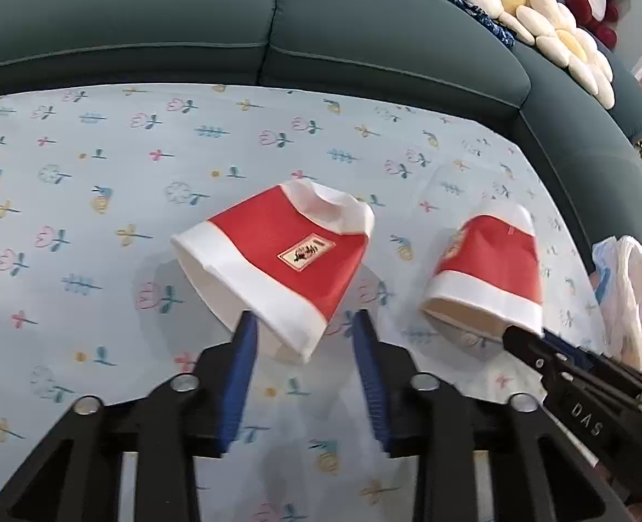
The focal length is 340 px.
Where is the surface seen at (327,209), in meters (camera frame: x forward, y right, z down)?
(0.167, 0.003, -0.026)

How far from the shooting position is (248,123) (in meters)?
0.23

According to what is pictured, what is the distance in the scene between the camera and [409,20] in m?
0.57

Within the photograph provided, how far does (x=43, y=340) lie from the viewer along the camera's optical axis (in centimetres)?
12.8

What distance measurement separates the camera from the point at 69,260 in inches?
5.93

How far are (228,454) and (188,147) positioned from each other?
0.624 ft

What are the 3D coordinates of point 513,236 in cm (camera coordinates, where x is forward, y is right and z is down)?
(20.5, 13.3, -1.4)

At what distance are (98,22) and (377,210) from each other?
59.3cm

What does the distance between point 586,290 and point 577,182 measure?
0.51m

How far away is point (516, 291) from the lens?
183mm

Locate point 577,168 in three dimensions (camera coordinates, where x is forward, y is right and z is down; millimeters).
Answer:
(604, 609, -200)

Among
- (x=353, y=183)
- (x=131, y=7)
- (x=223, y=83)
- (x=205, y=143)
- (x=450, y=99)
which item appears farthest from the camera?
(x=450, y=99)

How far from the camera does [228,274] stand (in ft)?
0.44

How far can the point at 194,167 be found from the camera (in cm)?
20.2

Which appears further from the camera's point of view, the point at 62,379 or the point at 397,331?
the point at 397,331

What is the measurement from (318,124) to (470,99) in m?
0.64

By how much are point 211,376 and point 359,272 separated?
0.13 metres

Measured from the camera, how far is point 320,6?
0.51 meters

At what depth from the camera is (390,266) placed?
21.2 cm

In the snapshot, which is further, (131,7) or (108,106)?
(131,7)

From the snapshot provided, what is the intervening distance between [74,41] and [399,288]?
65.7cm

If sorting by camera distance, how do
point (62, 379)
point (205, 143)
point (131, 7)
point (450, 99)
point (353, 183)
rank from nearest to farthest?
1. point (62, 379)
2. point (205, 143)
3. point (353, 183)
4. point (131, 7)
5. point (450, 99)

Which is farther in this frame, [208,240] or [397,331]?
[397,331]
